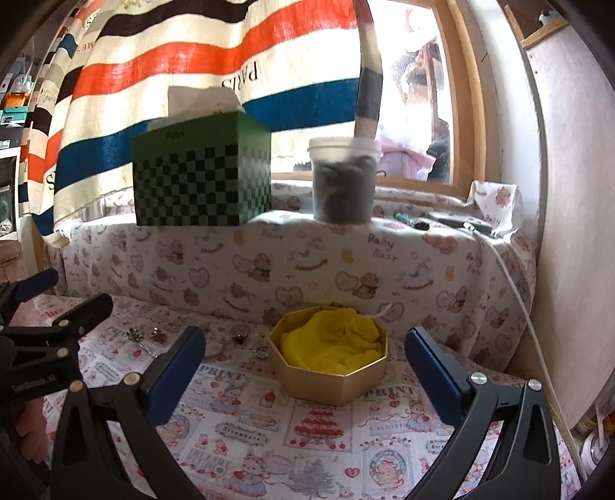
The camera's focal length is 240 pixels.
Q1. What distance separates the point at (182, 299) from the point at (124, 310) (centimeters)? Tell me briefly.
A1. The point at (124, 310) lies at a distance from the point at (182, 299) of about 11.6 cm.

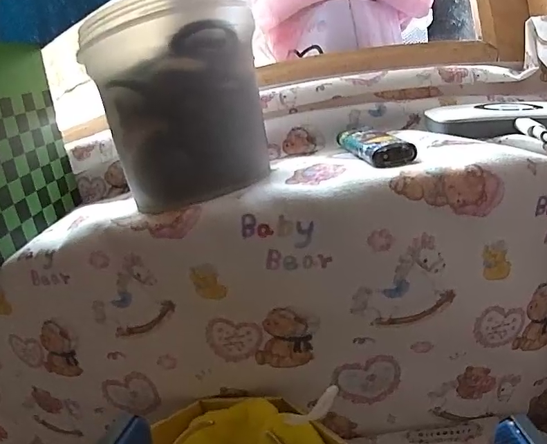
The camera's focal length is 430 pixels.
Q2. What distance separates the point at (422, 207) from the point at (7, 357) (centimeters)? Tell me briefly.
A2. The point at (7, 357) lies at a distance from the point at (422, 207) of about 25.2 cm.

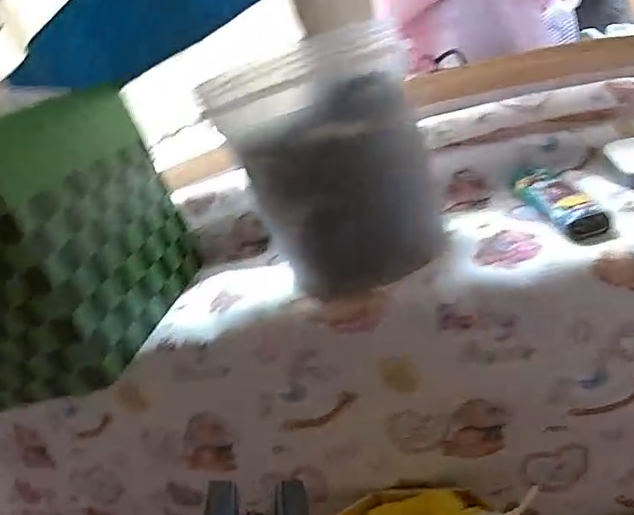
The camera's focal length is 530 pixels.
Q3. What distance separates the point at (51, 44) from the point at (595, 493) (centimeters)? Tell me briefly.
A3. The point at (595, 493) lies at a distance from the point at (51, 44) of about 38.9 cm.

